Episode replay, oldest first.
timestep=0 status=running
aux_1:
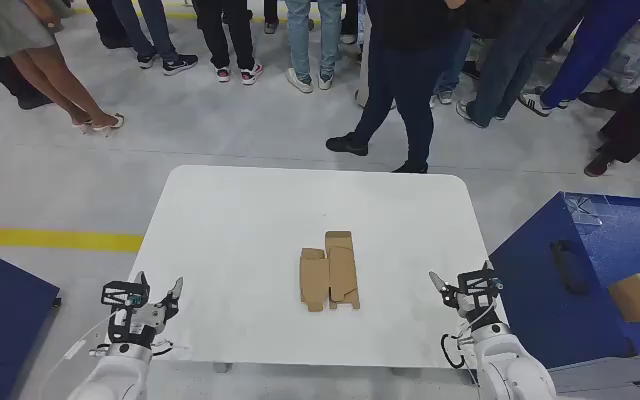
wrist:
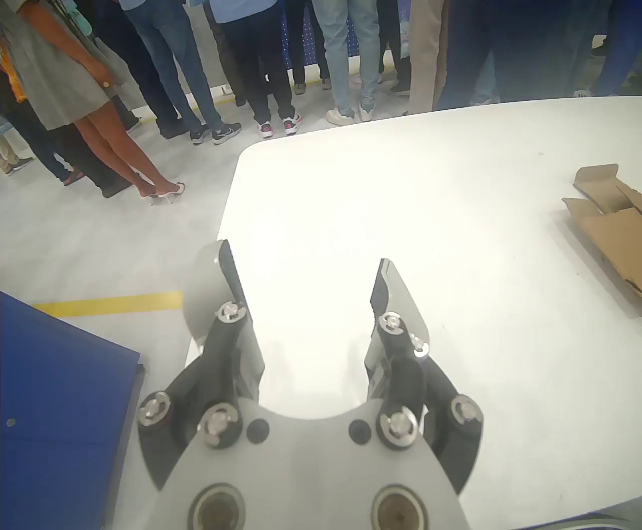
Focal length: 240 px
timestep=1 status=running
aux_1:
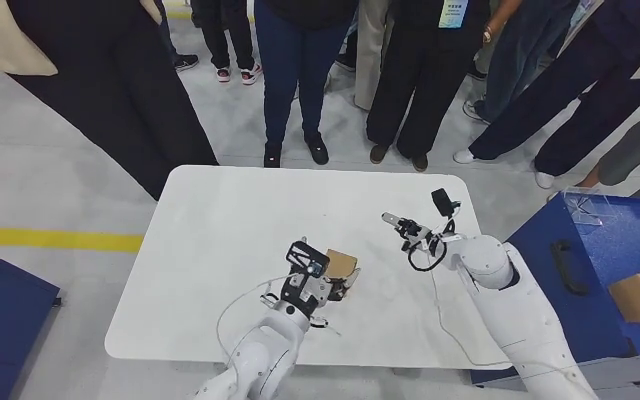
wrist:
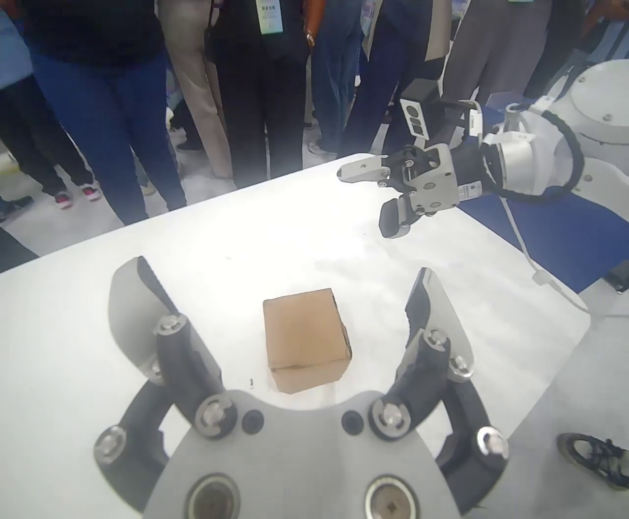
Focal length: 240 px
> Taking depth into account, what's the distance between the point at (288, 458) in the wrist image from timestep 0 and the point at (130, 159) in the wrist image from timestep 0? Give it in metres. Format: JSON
{"answer_m": 1.80}
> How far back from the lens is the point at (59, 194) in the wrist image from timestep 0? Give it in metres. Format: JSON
{"answer_m": 2.14}
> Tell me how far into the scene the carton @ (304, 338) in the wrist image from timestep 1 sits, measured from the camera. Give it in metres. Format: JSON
{"answer_m": 0.24}
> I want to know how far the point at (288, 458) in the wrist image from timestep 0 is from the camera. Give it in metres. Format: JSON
{"answer_m": 0.05}
